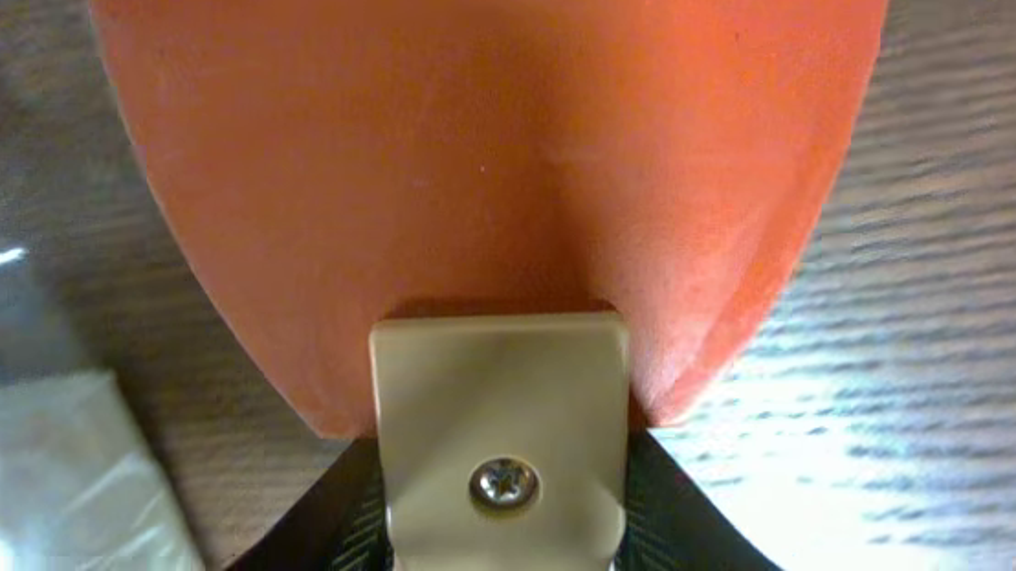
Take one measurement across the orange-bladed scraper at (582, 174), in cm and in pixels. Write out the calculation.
Physical size ≈ 10.2 cm
Endpoints: (147, 174), (835, 174)
Apparent size = 835 - 147 = 688 px
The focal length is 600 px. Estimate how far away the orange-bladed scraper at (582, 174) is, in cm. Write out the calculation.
Depth = focal length × physical size / apparent size = 600 × 10.2 / 688 = 8.9 cm
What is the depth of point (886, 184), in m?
0.09
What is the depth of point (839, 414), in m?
0.10
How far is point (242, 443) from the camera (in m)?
0.10
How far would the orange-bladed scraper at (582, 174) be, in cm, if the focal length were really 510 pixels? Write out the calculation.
Depth = focal length × physical size / apparent size = 510 × 10.2 / 688 = 7.6 cm
